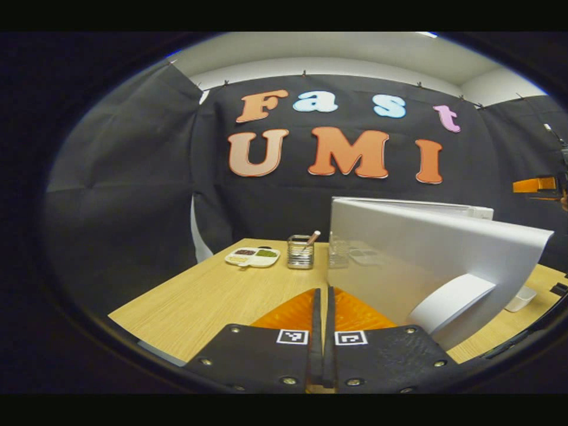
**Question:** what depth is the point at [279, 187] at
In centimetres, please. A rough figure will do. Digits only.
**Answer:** 94

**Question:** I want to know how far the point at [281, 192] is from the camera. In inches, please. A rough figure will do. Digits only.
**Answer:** 37

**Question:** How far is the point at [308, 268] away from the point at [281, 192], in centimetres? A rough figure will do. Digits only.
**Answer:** 49

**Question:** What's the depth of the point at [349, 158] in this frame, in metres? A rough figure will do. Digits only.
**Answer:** 0.83

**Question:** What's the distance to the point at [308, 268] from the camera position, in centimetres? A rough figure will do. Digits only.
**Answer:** 57

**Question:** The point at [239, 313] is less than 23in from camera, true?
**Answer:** yep

